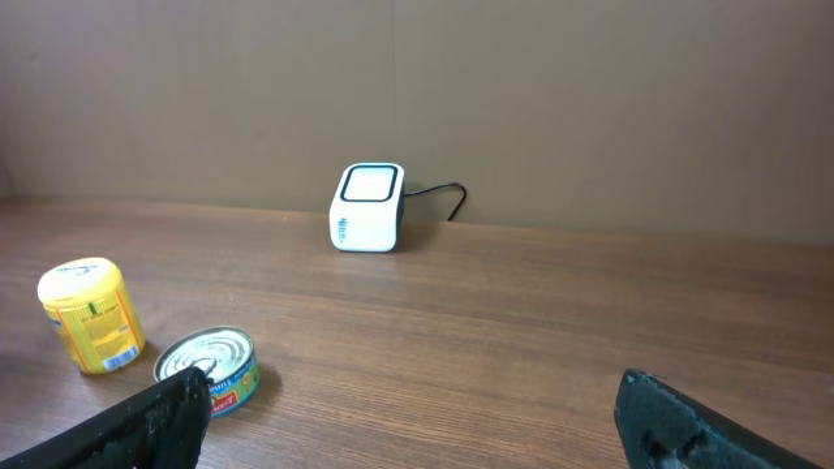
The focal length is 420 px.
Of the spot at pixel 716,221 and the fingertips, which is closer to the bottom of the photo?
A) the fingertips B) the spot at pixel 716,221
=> A
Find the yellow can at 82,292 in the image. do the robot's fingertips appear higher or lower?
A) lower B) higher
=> A
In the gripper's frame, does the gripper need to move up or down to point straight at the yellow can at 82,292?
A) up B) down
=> B
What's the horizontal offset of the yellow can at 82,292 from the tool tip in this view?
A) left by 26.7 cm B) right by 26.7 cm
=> A
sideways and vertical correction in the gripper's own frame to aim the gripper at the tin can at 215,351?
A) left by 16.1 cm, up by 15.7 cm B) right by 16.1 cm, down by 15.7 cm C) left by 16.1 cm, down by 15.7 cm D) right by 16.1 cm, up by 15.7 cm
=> C
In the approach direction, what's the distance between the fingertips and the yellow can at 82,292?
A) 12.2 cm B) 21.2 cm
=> B
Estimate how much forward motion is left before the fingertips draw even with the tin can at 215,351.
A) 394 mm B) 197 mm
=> B
